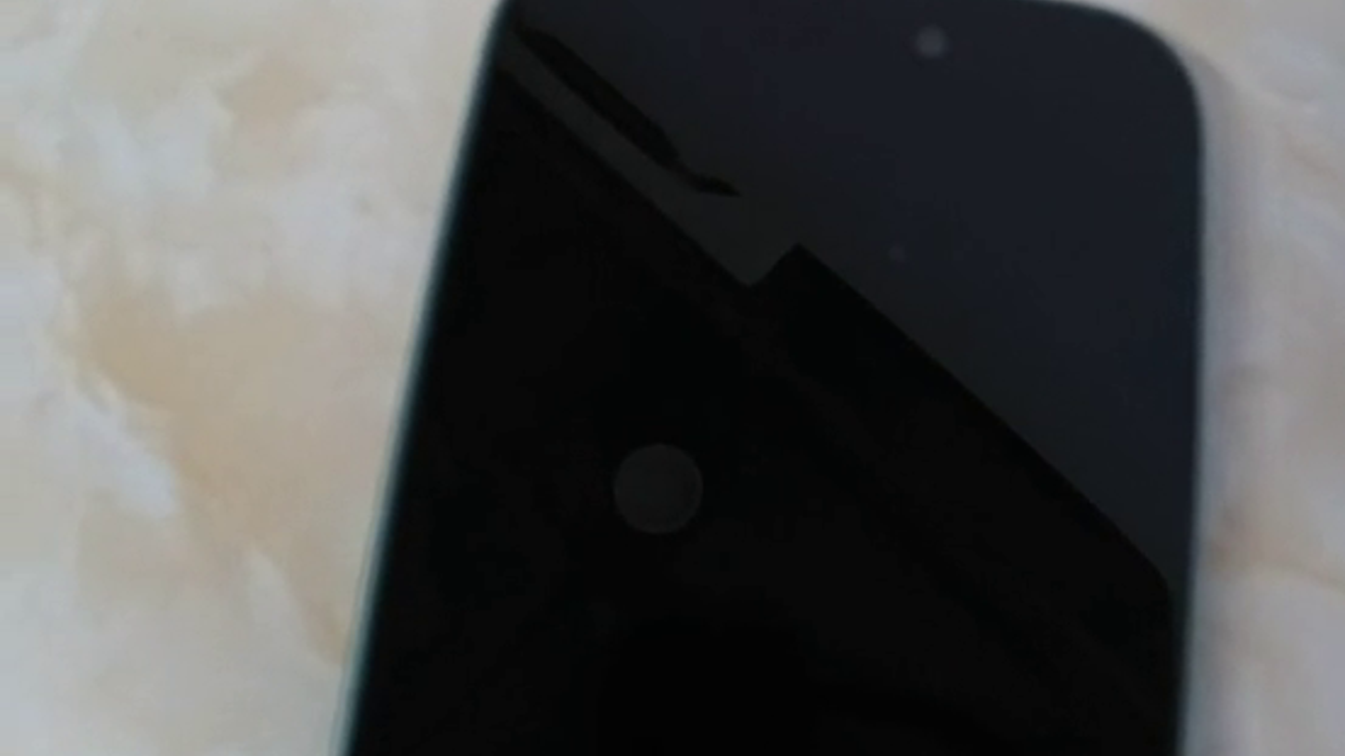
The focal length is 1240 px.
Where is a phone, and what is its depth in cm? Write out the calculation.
Position in the image: (781, 582)
Endpoints: (404, 426), (1193, 474)
Span in pixels = √((1193 - 404)² + (474 - 426)²) = 790 px
True span ≈ 6.8 cm
Depth = focal length · true span / span in pixels = 1240 · 6.8 / 790 = 10.7 cm
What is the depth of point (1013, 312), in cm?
10.7
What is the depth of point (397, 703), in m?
0.10
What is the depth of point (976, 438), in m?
0.10
